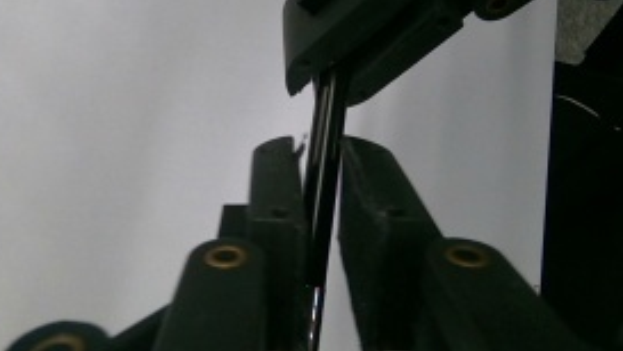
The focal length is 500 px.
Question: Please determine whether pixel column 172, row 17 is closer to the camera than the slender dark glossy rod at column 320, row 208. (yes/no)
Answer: No

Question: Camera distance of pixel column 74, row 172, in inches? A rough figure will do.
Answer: Approx. 9 in

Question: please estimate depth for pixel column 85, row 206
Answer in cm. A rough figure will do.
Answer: Approx. 22 cm

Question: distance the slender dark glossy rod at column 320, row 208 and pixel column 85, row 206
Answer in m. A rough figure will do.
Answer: Approx. 0.16 m

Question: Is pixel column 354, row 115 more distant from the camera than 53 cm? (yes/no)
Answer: No

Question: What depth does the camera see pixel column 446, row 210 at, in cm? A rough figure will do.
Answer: Approx. 23 cm

